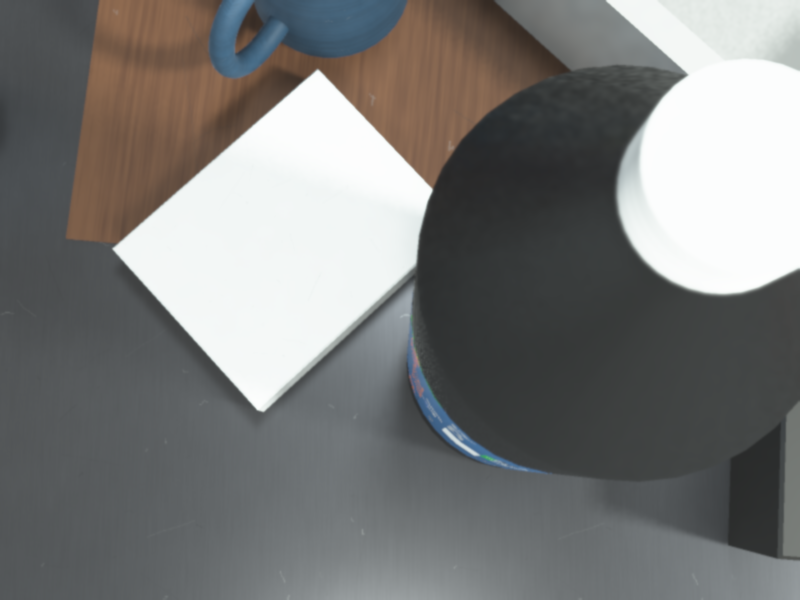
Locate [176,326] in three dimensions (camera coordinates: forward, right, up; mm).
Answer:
(455, -95, -11)

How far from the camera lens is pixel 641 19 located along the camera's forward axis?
39.5 cm

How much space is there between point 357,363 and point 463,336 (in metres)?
0.246

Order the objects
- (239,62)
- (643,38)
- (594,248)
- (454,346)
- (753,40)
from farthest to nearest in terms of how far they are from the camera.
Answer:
1. (753,40)
2. (239,62)
3. (643,38)
4. (454,346)
5. (594,248)

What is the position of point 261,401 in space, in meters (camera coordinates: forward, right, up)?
(0.429, -0.056, -0.041)

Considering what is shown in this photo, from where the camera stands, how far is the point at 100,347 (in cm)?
45.3

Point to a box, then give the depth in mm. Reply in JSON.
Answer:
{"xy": [284, 240], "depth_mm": 439}

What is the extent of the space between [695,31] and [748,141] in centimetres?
35.0

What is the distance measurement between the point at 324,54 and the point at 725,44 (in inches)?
6.94

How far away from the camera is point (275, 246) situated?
438mm

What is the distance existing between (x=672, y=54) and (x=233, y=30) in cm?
16.3

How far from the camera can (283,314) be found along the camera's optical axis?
0.434 meters

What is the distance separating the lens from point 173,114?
46.7cm

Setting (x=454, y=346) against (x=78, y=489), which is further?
(x=78, y=489)

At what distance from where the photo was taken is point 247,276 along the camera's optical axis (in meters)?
0.436

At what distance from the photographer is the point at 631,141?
6.36 inches

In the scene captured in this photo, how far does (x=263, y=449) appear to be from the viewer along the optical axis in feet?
1.467

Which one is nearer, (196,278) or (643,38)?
(643,38)
